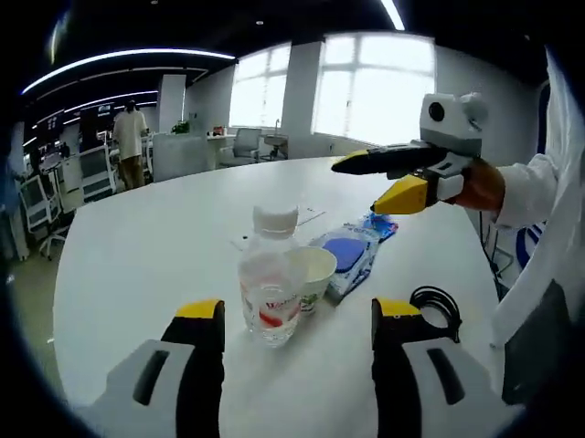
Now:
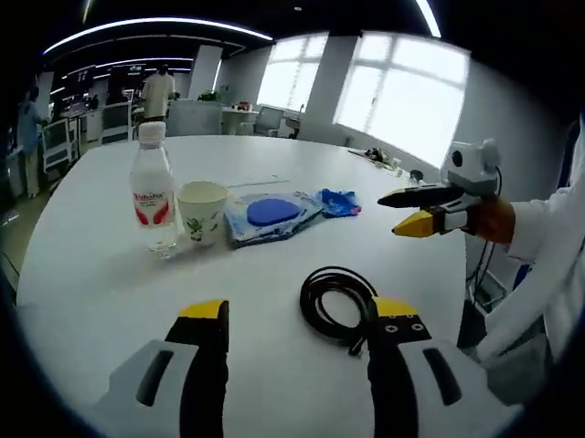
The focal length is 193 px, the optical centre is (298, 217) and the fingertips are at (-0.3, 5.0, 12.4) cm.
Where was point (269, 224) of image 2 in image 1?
[351, 267]
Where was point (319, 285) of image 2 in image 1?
[418, 306]
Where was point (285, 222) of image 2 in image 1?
[360, 260]
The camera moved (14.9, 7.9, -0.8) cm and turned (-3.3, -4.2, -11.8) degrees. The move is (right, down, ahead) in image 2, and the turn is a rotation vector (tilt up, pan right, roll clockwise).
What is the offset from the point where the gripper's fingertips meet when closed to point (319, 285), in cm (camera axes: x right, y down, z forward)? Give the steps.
Match in image 1: (418, 306)
Lens distortion: too large to triangulate
Depth ≈ 24.4 cm
Right of the camera ≈ 2.8 cm
Down from the camera ≈ 9.1 cm
From the fingertips = (right, down, depth) - fingertips = (2.8, 9.1, 24.4) - (-0.3, 5.0, 12.4) = (3.1, 4.1, 12.0) cm
Between the fingers? no
